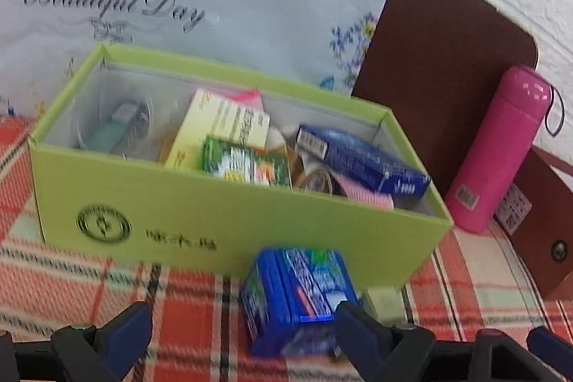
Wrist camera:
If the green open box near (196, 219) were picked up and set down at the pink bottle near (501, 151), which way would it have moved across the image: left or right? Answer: right
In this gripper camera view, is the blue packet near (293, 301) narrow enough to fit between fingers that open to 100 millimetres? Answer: yep
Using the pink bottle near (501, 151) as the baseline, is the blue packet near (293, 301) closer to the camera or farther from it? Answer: closer
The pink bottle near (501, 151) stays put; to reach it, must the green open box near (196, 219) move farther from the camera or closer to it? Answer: farther
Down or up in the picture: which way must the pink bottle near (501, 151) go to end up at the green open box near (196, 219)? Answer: down
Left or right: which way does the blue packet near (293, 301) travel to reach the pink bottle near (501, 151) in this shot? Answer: right
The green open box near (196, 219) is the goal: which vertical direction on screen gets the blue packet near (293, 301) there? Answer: up
